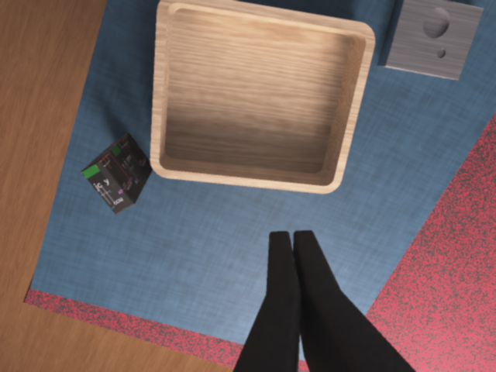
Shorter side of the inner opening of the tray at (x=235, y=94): 5 in
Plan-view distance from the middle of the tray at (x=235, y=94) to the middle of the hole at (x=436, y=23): 6 in
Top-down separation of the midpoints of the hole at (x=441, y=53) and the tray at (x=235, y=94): 6 in
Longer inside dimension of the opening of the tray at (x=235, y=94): 6 in
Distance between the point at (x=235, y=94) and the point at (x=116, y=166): 5 in
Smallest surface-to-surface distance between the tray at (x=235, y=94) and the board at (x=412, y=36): 1 in
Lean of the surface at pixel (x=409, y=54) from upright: 90 degrees
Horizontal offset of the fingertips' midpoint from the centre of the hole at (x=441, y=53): 7 in
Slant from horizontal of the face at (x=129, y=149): 90 degrees
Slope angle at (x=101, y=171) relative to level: 0 degrees
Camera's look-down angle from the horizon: 69 degrees
